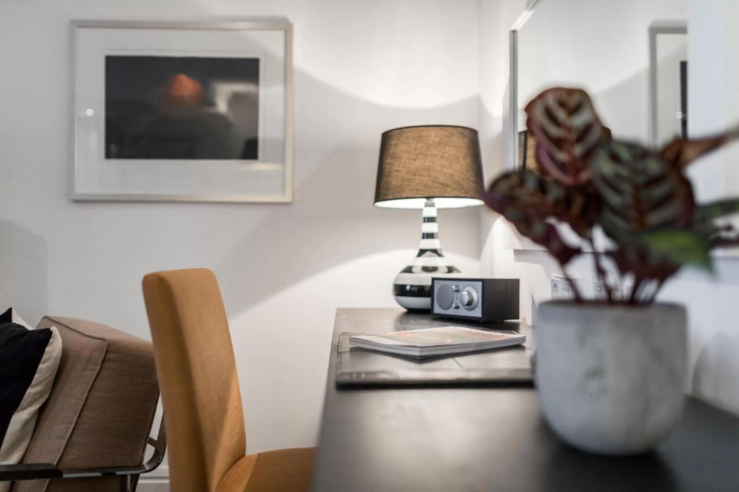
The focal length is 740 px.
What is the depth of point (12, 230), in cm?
222.2
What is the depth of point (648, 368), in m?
0.95
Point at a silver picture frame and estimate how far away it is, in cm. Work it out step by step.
Position in the image: (188, 26)
Edge pixels: (72, 132), (292, 88)
Apparent size = √((292 − 72)² + (132 − 88)²) = 224 px
Real size ≈ 67.3 cm
Depth = focal length × real size ÷ apparent size = 740 × 67.3 ÷ 224 = 222.3 cm
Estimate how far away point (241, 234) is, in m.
2.24
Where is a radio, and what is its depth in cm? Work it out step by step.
Position in the image: (475, 299)
Edge pixels: (431, 296), (518, 300)
Apparent size = √((518 − 431)² + (300 − 296)²) = 87 px
Real size ≈ 20.3 cm
Depth = focal length × real size ÷ apparent size = 740 × 20.3 ÷ 87 = 172.7 cm
